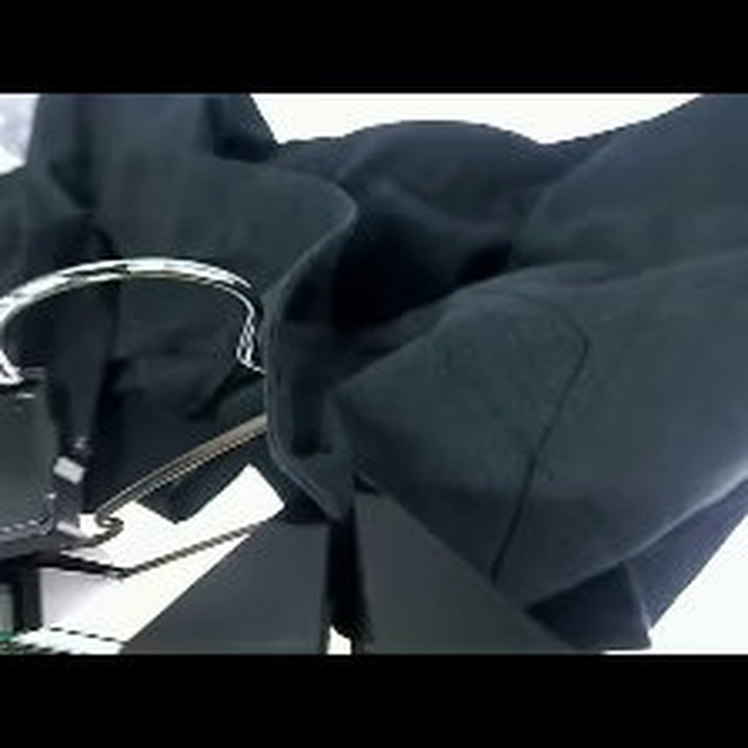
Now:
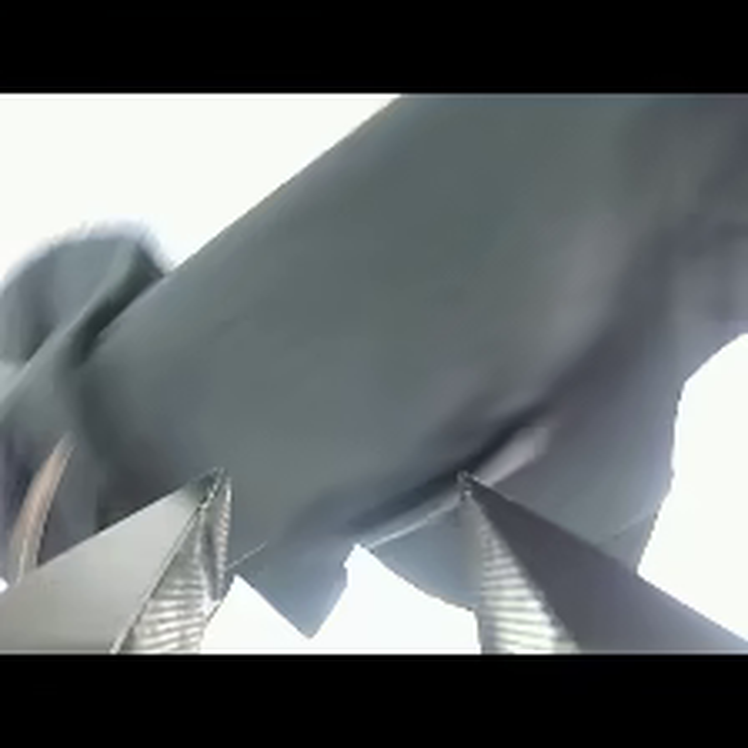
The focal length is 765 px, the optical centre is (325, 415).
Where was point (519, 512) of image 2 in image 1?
on the gripper
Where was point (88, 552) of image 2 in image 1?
on the gripper
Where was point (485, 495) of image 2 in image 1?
on the gripper
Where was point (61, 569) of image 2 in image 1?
on the gripper
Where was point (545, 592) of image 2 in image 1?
on the gripper
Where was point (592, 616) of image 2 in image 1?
on the gripper
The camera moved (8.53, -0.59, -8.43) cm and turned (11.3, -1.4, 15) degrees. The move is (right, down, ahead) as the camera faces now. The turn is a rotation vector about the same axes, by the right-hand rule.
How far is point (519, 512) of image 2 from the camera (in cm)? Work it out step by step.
Same point in image 1: it moves with the camera, so can't triangulate
Depth ≈ 14.4 cm
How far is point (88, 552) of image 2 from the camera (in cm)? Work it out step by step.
Same point in image 1: it moves with the camera, so can't triangulate
Depth ≈ 12.2 cm
